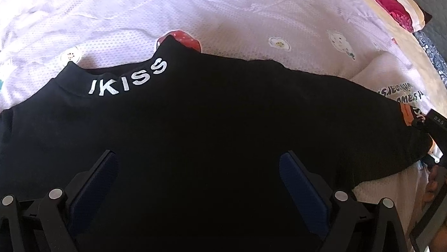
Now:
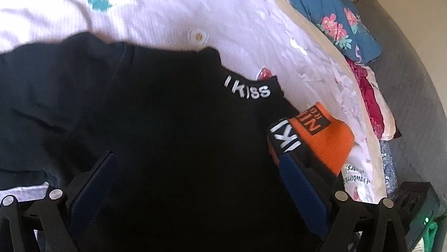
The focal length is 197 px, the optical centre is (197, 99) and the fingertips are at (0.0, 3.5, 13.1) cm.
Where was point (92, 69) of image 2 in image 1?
out of view
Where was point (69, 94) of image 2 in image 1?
out of view
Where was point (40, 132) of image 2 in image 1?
out of view
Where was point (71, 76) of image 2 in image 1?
out of view
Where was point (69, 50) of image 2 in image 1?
out of view
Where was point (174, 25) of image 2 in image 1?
[48, 61]
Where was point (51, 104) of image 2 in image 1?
out of view
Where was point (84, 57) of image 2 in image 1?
out of view
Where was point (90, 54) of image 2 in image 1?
out of view
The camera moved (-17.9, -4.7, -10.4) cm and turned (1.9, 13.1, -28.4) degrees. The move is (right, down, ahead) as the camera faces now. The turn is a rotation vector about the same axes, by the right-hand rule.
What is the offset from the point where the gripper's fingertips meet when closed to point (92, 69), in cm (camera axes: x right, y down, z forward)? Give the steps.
In image 1: out of view, so can't triangulate
Depth ~ 17.2 cm
Right of the camera ~ -10.3 cm
Down from the camera ~ -2.9 cm
From the fingertips = (right, down, depth) - fingertips = (-10.3, -2.9, 17.2) - (0.0, 3.5, 13.1) = (-10.3, -6.4, 4.1) cm
Would the fingertips close on that exact spot? no
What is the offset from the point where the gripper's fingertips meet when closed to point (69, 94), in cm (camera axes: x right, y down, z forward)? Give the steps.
In image 1: out of view, so can't triangulate
Depth ~ 15.0 cm
Right of the camera ~ -11.5 cm
Down from the camera ~ -0.5 cm
From the fingertips = (right, down, depth) - fingertips = (-11.5, -0.5, 15.0) - (0.0, 3.5, 13.1) = (-11.5, -4.0, 1.9) cm
Would the fingertips close on that exact spot? no
